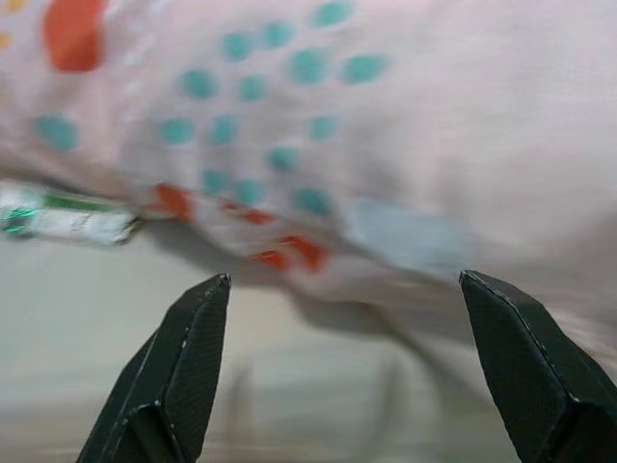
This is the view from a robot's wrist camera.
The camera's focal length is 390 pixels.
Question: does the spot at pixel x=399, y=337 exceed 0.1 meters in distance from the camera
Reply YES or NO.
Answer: YES

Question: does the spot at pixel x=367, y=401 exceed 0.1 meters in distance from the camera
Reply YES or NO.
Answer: YES

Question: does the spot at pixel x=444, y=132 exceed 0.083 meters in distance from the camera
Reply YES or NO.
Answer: YES

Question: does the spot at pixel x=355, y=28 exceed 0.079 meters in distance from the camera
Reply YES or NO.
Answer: YES

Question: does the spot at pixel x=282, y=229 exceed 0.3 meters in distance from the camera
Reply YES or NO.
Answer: NO

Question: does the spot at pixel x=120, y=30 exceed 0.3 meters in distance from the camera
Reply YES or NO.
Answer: NO

